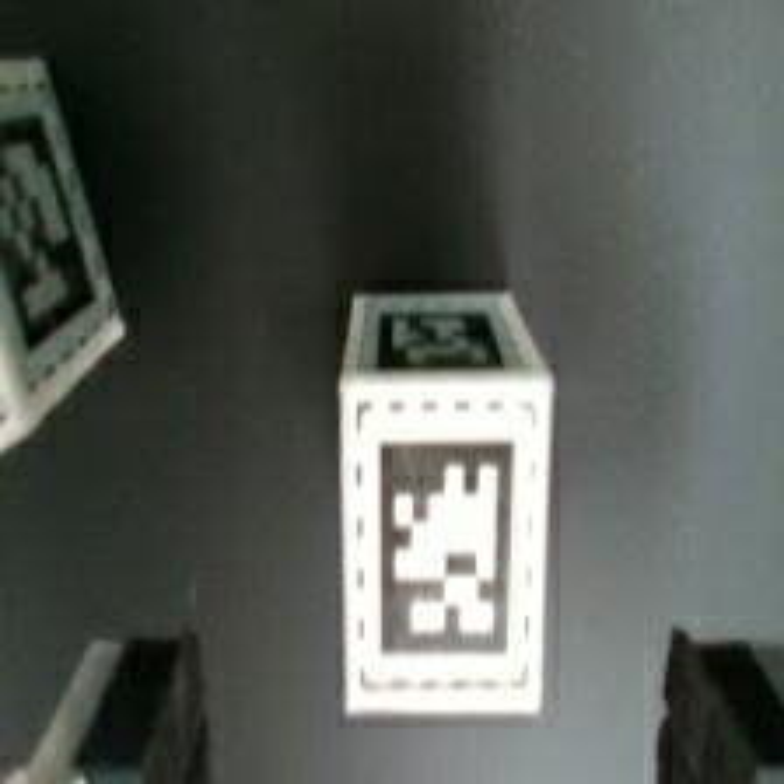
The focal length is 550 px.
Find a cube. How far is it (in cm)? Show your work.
Pixel: (446, 397)
Edge pixels: (344, 505), (547, 505)
Size in the image = 547 − 344 = 203 px
Physical size ≈ 3.0 cm
Distance = focal length × physical size ÷ size in the image = 550 × 3.0 ÷ 203 = 8.1 cm
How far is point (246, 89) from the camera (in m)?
0.101
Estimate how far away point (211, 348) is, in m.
0.109
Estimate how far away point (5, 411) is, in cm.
7.9
